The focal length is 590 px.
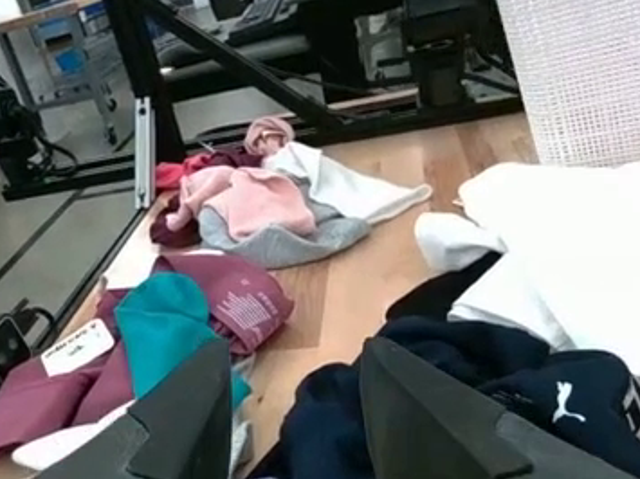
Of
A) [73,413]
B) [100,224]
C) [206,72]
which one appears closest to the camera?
[73,413]

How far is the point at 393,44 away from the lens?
1.069 metres

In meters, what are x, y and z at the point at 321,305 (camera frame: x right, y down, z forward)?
(0.000, 0.050, 0.449)

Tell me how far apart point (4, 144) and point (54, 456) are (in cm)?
62.2

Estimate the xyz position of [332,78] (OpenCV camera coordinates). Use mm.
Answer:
(19, -297, 1106)

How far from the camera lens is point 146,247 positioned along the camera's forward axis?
23.54 inches

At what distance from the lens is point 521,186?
43.4 centimetres

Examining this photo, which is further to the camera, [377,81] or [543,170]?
[377,81]

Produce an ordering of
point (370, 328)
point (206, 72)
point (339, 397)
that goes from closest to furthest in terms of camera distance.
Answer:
point (339, 397) < point (370, 328) < point (206, 72)

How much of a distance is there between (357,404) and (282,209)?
278mm

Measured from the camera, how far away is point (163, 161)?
2.529 feet

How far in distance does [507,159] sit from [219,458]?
1.910 ft

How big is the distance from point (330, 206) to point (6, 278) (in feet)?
8.141

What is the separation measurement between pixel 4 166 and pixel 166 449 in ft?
2.883

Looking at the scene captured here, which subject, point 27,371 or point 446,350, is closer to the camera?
point 446,350

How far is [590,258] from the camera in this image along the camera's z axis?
337 millimetres

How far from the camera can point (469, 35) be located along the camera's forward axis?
698mm

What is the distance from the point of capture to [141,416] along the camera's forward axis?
0.229 ft

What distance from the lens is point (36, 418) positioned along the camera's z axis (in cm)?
33.9

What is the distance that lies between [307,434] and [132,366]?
0.473ft

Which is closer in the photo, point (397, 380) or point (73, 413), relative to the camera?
point (397, 380)

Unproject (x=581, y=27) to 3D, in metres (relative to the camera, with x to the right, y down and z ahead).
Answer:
(0.158, -0.129, 0.388)

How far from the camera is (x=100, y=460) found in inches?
2.33
